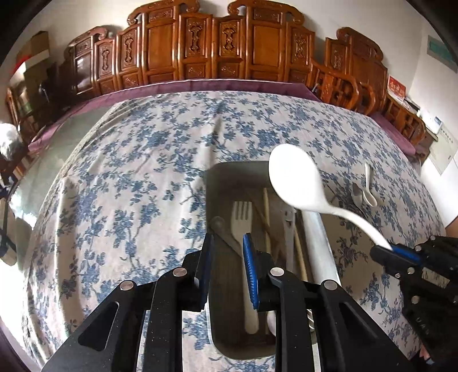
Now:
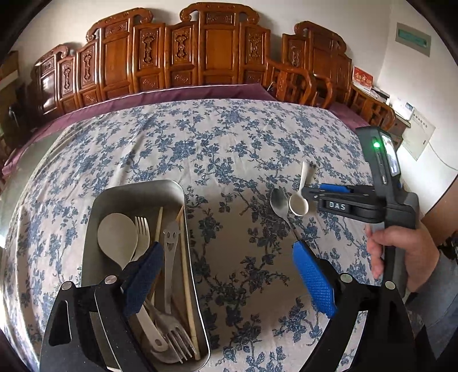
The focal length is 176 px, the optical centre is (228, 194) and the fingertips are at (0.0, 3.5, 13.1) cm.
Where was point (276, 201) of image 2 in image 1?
[353, 194]
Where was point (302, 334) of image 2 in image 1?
[376, 304]
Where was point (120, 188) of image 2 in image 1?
[232, 164]
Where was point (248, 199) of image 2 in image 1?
[333, 189]
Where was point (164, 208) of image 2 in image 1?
[268, 189]
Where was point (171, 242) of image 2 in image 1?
[289, 220]
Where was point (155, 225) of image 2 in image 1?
[263, 204]
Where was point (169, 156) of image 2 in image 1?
[256, 142]
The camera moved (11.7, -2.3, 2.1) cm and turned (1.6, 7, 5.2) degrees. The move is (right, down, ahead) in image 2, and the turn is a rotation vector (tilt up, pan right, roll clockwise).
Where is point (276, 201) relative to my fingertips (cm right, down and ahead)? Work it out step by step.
Match in image 1: (353, 194)
Lens distortion: too large to triangulate
Depth by eye ≈ 26.5 cm
Right of the camera = (x - centre x) * depth / focal length = (276 - 228) * 26.5 / 176 = 7.2 cm
Down from the camera = (y - centre y) * depth / focal length = (201 - 194) * 26.5 / 176 = 1.1 cm
From the fingertips = (right, down, depth) - fingertips = (7.2, 1.1, 26.5) - (0.0, 3.5, 13.1) = (7.2, -2.4, 13.4) cm
Is that point where the fingertips would close? no
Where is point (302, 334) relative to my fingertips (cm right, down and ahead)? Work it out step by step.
Match in image 1: (376, 304)
Lens distortion: too large to triangulate
Depth by eye ≈ 14.2 cm
Right of the camera ≈ 8.5 cm
Down from the camera ≈ 16.2 cm
From the fingertips = (right, down, depth) - fingertips = (8.5, 16.2, 14.2) - (0.0, 3.5, 13.1) = (8.5, 12.7, 1.1) cm
Is that point where the fingertips would close? no
